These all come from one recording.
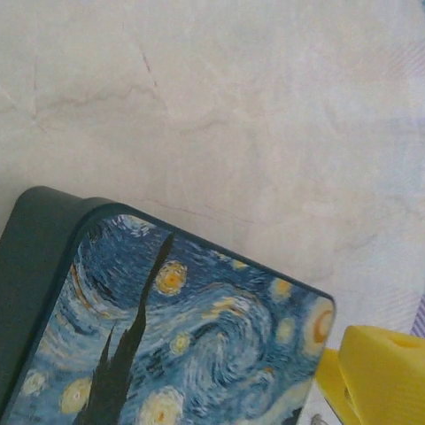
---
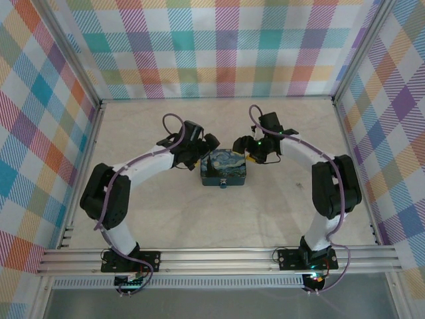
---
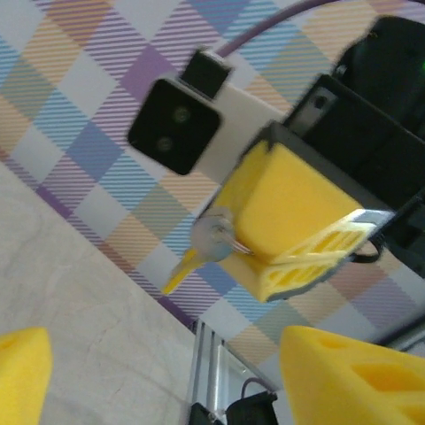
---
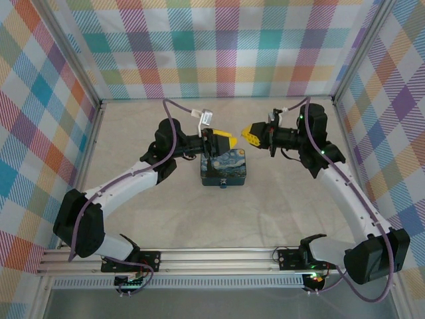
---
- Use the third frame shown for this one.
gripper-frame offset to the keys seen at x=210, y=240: Right by 1.4 cm, up by 1.9 cm, forward by 2.3 cm
